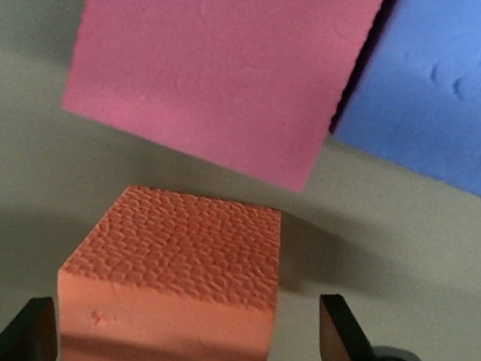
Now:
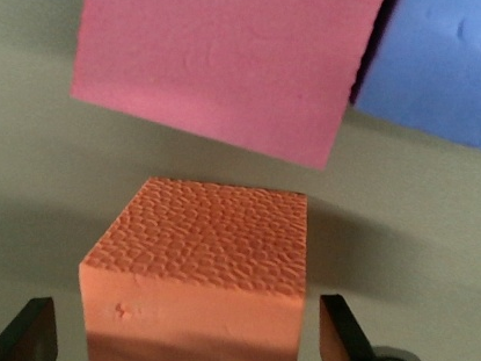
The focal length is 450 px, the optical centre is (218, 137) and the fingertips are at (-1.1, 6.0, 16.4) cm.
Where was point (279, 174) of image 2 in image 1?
[256, 190]
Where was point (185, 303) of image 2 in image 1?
[161, 313]
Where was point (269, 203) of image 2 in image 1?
[245, 217]
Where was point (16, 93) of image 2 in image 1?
[0, 94]
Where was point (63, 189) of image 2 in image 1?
[41, 192]
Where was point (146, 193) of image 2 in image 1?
[125, 201]
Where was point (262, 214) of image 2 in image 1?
[238, 228]
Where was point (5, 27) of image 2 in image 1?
out of view
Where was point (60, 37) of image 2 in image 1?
[49, 43]
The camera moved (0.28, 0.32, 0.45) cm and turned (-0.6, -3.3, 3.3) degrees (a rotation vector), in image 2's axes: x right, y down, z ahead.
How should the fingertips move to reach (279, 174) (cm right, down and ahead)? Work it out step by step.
Same point in image 1: (256, 190)
Lens distortion: small
Corrected for the turn = (256, 190) rotated by (0.6, 3.3, -3.3) degrees = (285, 183)
Shift in y = 183 - 174 = 9 px, too small to triangulate
Depth by eye ~ 15.7 cm
Right of the camera = (x - centre x) * depth / focal length = (279 - 218) * 15.7 / 450 = 2.1 cm
Down from the camera = (y - centre y) * depth / focal length = (174 - 137) * 15.7 / 450 = 1.3 cm
Offset = (right, down, depth) - fingertips = (2.1, 1.3, 15.7) - (-1.1, 6.0, 16.4) = (3.2, -4.7, -0.7) cm
Would closing now pinch that exact spot? no
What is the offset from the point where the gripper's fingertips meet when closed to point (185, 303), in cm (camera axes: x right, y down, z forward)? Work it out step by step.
Same point in image 1: (161, 313)
Lens distortion: small, but the parallax is too slight for a reliable depth
Depth by eye ~ 11.3 cm
Right of the camera = (x - centre x) * depth / focal length = (185 - 218) * 11.3 / 450 = -0.8 cm
Down from the camera = (y - centre y) * depth / focal length = (303 - 137) * 11.3 / 450 = 4.2 cm
Offset = (right, down, depth) - fingertips = (-0.8, 4.2, 11.3) - (-1.1, 6.0, 16.4) = (0.3, -1.8, -5.1) cm
Would closing now pinch that exact spot? no
